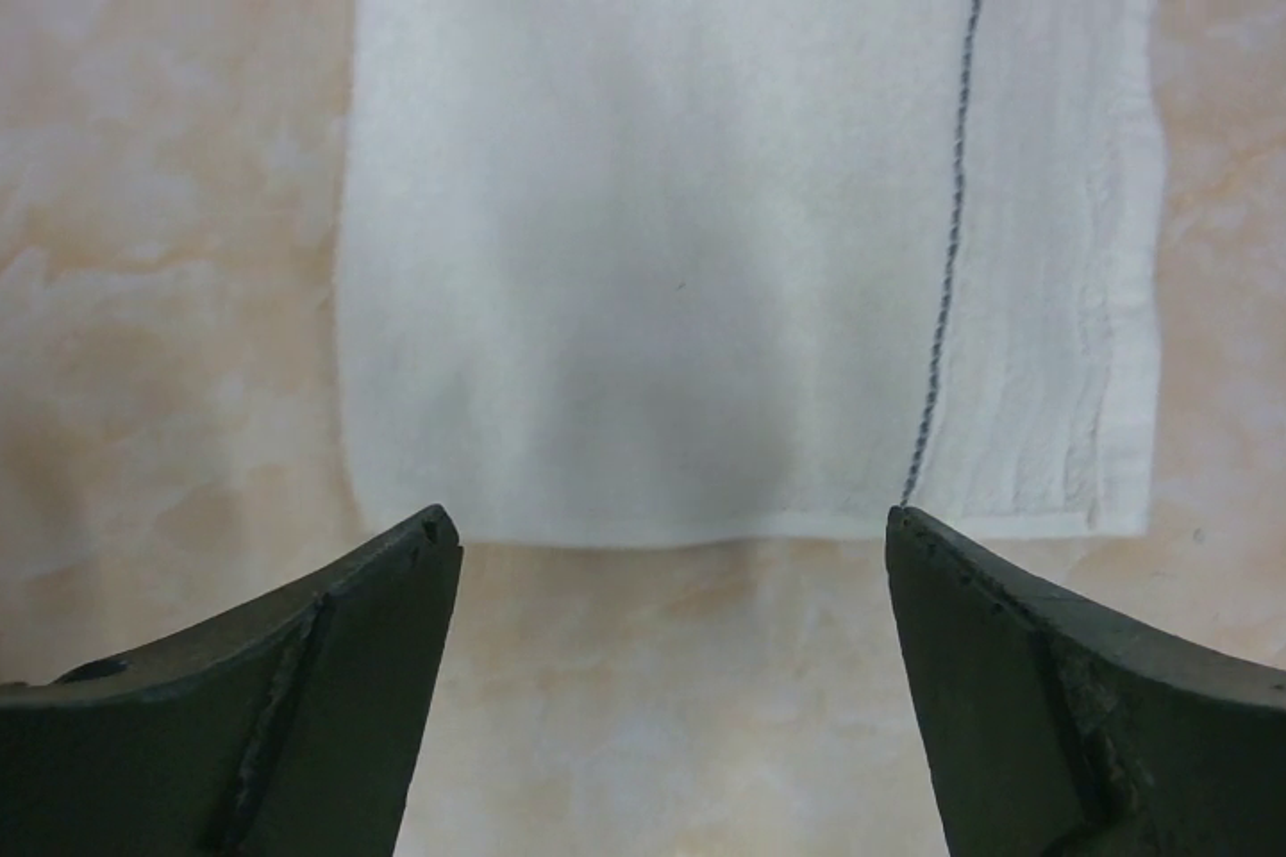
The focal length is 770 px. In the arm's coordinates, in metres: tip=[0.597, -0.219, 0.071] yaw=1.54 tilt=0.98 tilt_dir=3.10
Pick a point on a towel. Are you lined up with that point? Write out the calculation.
Towel: at (749, 240)
Where the gripper would land if it went straight down: (667, 525)
Offset right in the picture ~ 0.020 m
Offset up in the picture ~ 0.072 m
Picture right, in the arm's axes = (cos(yaw), sin(yaw)) = (cos(1.54), sin(1.54)) = (0.031, 1.000)
Picture up, in the arm's axes = (-sin(yaw), cos(yaw)) = (-1.000, 0.031)
Move = offset right * picture right + offset up * picture up = 0.020 * (0.031, 1.000) + 0.072 * (-1.000, 0.031) = (-0.071, 0.022) m
Target = tip + move = (0.597, -0.219) + (-0.071, 0.022) = (0.526, -0.197) m
Length of the move = sqrt((-0.071)**2 + 0.022**2) = 0.074 m
Lined up (within 0.02 m)? 0.074 >= 0.02, so no
